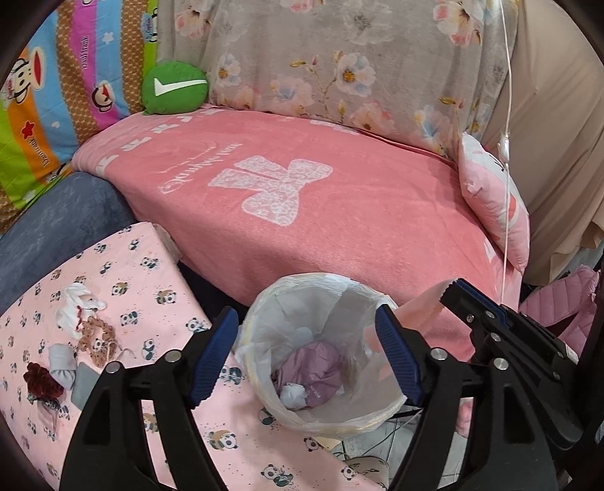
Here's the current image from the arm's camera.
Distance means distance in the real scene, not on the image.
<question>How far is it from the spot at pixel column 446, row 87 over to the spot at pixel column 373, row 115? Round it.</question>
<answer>31 centimetres.</answer>
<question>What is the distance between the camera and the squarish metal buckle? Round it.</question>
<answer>I can't tell, because I don't see any squarish metal buckle.</answer>
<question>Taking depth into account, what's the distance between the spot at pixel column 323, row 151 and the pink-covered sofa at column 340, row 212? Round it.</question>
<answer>28 centimetres.</answer>
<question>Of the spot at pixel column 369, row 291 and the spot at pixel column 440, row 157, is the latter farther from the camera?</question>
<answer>Yes.</answer>
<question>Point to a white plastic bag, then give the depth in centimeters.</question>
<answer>column 264, row 302, 32 centimetres</answer>
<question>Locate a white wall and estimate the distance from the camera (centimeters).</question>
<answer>This image doesn't seem to have a white wall in it.</answer>
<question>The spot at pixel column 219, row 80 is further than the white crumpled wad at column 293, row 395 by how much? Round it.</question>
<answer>42 centimetres.</answer>
